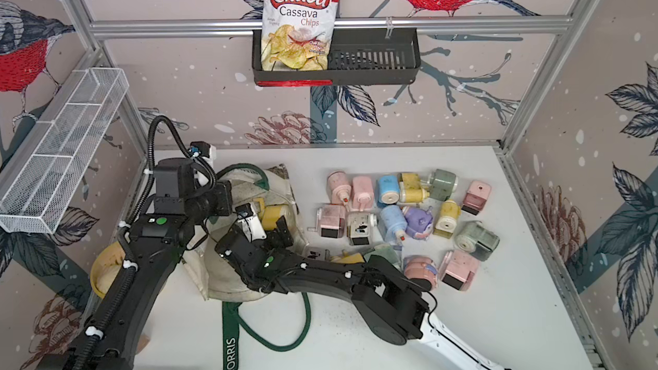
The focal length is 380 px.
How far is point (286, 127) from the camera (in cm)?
123.3
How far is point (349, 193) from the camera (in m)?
1.045
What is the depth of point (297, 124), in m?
1.226
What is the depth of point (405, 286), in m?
0.631
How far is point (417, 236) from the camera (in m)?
0.981
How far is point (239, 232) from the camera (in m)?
0.919
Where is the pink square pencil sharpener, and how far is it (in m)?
(476, 195), 1.034 m
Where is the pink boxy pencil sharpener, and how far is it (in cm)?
(460, 269), 89.8 cm
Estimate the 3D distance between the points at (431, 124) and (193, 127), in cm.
77.0
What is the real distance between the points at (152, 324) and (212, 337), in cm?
14.8
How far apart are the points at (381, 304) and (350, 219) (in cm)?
41.4
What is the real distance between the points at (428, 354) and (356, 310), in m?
0.152
